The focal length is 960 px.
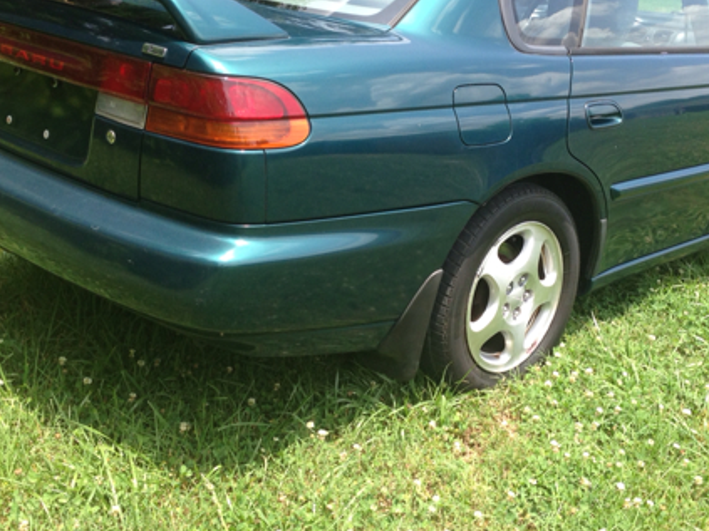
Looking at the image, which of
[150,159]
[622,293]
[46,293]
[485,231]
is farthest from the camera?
[622,293]

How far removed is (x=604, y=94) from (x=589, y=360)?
3.04 ft

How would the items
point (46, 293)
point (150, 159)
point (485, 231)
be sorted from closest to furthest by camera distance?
point (150, 159) < point (485, 231) < point (46, 293)

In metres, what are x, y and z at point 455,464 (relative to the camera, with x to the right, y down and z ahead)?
(0.28, 0.55, 2.68)

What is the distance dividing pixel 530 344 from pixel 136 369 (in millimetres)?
1259

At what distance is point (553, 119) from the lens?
2.80 meters

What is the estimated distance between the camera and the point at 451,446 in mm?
2792

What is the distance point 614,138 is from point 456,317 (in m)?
0.83

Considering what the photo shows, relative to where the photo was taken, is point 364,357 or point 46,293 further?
point 46,293

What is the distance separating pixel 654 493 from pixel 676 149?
1.29m

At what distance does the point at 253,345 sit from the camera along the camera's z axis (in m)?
2.39

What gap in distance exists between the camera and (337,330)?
2489mm

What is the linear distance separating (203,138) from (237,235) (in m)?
0.23

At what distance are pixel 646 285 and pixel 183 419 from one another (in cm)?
210

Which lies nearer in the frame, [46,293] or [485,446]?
[485,446]

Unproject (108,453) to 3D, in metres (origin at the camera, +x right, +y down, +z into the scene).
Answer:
(-0.64, 0.49, 2.57)

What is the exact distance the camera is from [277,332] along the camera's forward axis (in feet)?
7.77

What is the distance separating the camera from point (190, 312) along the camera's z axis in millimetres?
2237

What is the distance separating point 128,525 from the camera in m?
2.35

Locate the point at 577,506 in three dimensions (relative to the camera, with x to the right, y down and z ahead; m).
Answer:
(0.60, 0.65, 2.57)

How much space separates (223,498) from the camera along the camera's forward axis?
8.16 feet

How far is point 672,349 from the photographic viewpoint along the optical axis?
11.4 ft
